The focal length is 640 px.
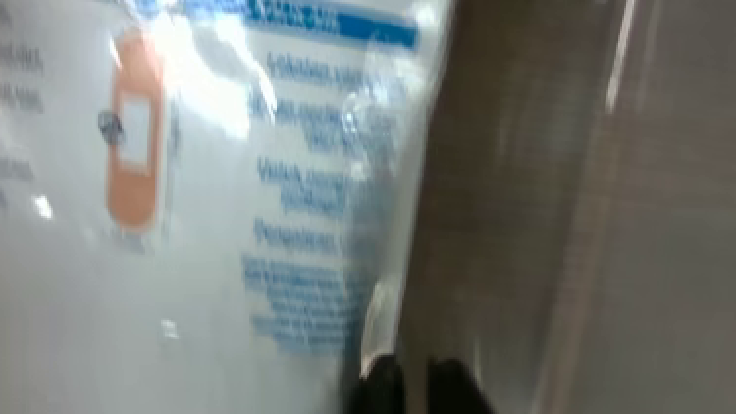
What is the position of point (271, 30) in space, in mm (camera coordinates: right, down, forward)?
(-11, -21, 75)

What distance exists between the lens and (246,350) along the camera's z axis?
8.4cm

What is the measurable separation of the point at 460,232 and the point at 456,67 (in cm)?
3.3

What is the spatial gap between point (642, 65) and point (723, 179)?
29 millimetres

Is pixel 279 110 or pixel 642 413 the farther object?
pixel 642 413

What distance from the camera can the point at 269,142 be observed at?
0.256 feet

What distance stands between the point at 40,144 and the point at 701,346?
0.128 meters

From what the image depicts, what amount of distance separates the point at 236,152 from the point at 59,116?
0.022 m

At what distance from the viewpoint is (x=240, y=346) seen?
0.084m

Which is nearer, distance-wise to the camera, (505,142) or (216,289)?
(216,289)

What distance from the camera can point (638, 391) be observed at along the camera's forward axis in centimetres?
13.7

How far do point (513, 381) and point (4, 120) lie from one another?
0.106m

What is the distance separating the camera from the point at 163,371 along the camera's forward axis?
3.37 inches

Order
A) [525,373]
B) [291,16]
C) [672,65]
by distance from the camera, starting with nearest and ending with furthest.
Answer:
[291,16]
[672,65]
[525,373]

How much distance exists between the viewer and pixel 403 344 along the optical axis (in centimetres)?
13.6

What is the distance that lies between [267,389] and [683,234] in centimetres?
8.9

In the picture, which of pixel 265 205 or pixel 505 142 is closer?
pixel 265 205

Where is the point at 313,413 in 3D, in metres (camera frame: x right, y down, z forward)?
(-0.007, 0.027, 0.086)

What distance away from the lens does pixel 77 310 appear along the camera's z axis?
8.5 cm

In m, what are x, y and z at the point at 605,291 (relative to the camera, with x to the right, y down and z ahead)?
(0.050, 0.018, 0.130)

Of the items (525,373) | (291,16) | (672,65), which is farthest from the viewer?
(525,373)

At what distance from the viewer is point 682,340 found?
13.2 cm

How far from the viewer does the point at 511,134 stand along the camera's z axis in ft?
0.400
